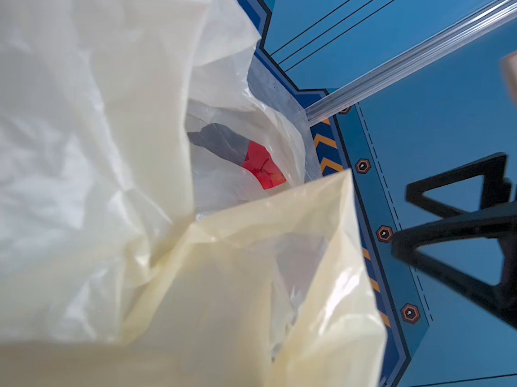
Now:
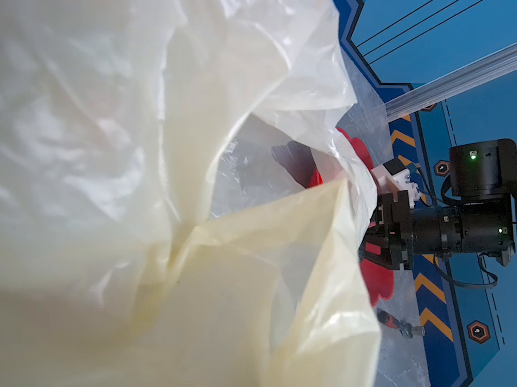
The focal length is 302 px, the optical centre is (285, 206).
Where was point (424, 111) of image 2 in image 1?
[341, 114]
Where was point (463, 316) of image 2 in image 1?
[396, 300]
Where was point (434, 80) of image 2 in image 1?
[346, 85]
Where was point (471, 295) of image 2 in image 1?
[401, 281]
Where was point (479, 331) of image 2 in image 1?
[411, 312]
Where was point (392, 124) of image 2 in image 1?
[313, 128]
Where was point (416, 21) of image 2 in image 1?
[323, 30]
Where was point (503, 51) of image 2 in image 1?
[401, 56]
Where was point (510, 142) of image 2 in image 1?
moved
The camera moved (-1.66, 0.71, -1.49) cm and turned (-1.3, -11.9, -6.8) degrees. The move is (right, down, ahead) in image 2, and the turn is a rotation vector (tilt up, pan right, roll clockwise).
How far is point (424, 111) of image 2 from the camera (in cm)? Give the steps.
Same point in image 1: (341, 114)
Lens distortion: small, but non-square pixels can throw off triangulation
Depth ≈ 90.2 cm
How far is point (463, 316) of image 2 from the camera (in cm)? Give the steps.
Same point in image 1: (396, 300)
Lens distortion: small, but non-square pixels can throw off triangulation
Depth ≈ 72.6 cm
